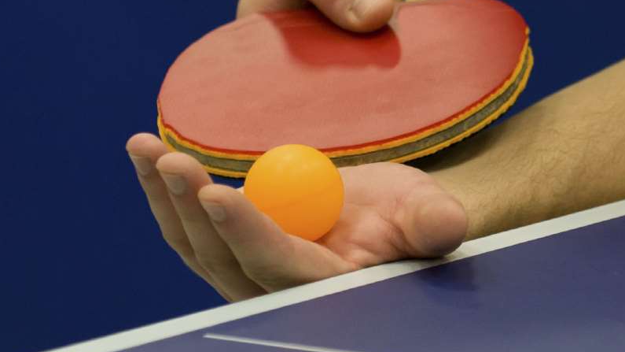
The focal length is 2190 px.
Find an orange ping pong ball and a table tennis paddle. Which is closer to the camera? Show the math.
Orange ping pong ball: at (296, 189), depth ≈ 83.1 cm
Table tennis paddle: at (352, 70), depth ≈ 95.0 cm
Comparison: 83.1 < 95.0
Closer to the camera: orange ping pong ball
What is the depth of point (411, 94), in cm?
92.9
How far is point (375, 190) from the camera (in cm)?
86.0
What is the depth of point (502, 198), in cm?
90.7
